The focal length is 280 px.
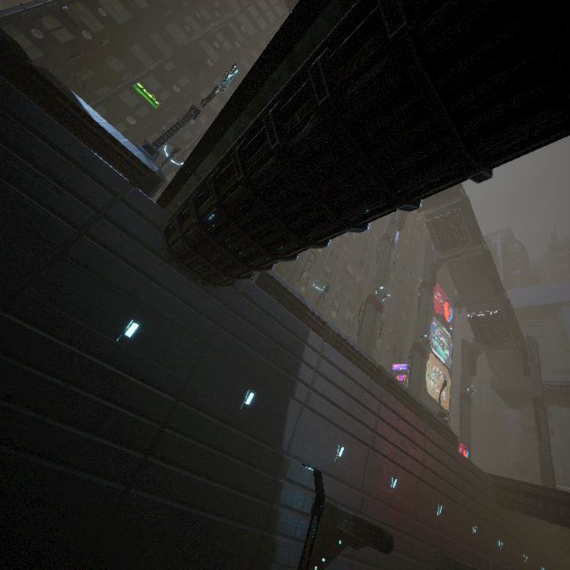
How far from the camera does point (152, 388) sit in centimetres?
1009

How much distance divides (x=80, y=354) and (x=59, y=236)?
388 cm

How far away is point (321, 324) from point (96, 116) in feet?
47.9

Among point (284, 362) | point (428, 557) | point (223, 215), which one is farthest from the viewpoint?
point (428, 557)

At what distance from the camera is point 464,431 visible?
34.9 metres

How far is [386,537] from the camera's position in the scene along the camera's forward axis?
10758 millimetres

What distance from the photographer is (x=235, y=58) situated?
32969 mm

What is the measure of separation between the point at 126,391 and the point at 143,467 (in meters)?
2.54

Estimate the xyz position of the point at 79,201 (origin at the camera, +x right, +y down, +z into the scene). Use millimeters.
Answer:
(-7102, -2881, 9859)

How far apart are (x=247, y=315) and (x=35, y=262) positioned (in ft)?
25.3

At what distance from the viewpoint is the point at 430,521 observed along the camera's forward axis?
19281 mm

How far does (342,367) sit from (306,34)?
49.1 ft

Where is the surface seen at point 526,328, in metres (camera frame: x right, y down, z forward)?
(49.90, 8.91, 58.81)

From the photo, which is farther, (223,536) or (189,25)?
(189,25)

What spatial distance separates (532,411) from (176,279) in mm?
65115

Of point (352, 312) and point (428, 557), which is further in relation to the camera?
point (352, 312)

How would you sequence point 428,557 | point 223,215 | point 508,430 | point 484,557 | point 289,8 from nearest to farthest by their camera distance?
1. point 223,215
2. point 428,557
3. point 484,557
4. point 289,8
5. point 508,430

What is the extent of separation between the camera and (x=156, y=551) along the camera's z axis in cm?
928

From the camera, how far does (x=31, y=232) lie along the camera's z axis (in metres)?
8.98

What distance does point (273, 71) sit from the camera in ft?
21.0

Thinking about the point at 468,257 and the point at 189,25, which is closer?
the point at 189,25

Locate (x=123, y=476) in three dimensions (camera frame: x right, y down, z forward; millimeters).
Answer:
(-5091, 6045, 8977)

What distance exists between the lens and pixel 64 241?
367 inches
